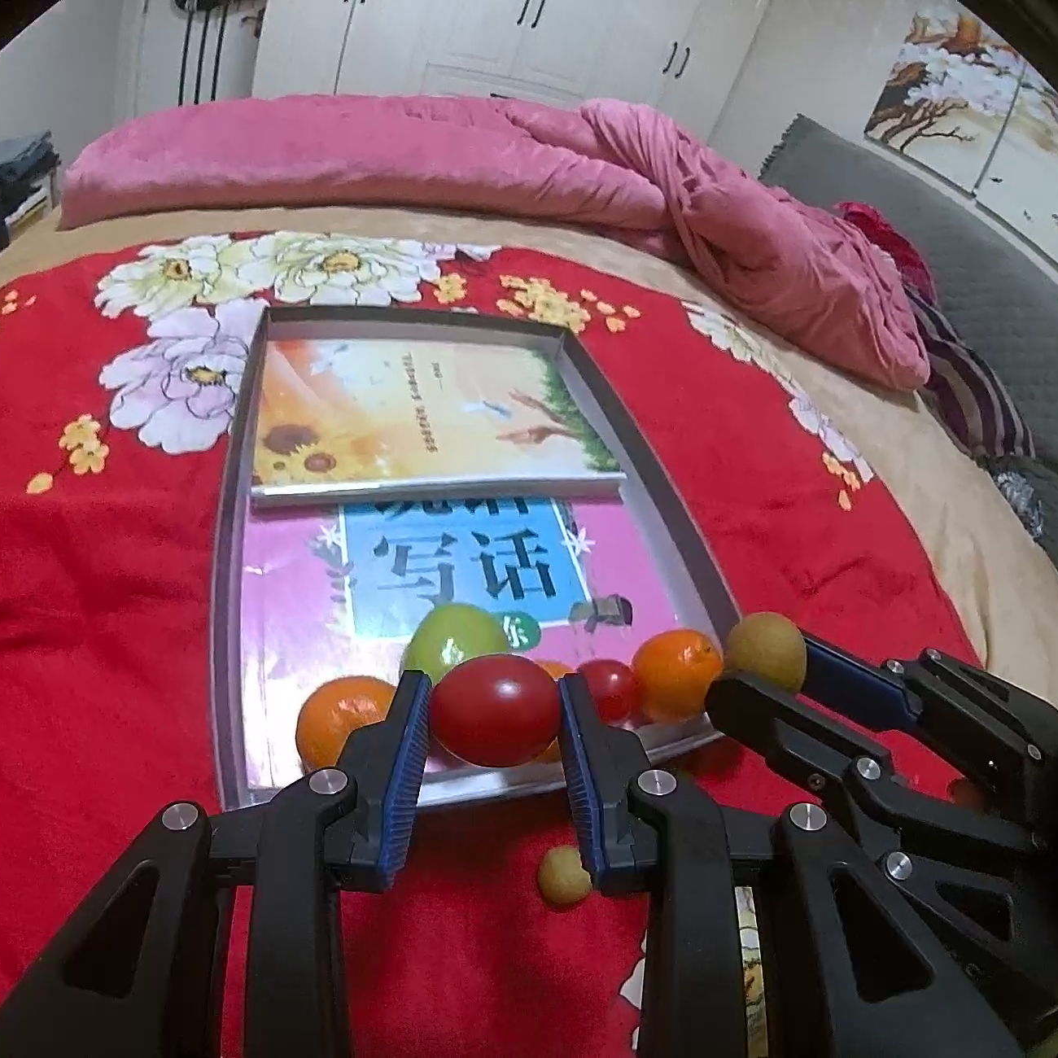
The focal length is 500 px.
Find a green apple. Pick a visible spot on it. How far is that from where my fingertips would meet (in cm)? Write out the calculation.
Where the fingertips would meet: pixel (497, 688), depth: about 13.1 cm
Green apple: pixel (457, 640), depth: about 16.9 cm
Forward = object depth - fingertip depth = 16.9 - 13.1 = 3.8 cm
Right of the fingertips: about -1.4 cm
Down from the fingertips: about -0.7 cm
Distance = sqrt(forward^2 + right^2 + down^2) = sqrt(3.8^2 + (-1.4)^2 + (-0.7)^2) = 4.1 cm
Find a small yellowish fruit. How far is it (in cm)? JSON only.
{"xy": [563, 876], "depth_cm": 15.8}
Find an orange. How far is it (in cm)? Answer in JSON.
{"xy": [338, 717], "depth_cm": 14.5}
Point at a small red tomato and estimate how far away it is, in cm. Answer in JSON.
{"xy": [609, 688], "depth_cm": 18.8}
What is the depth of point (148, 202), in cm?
40.1
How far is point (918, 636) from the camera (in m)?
0.29
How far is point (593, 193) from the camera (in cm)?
58.5
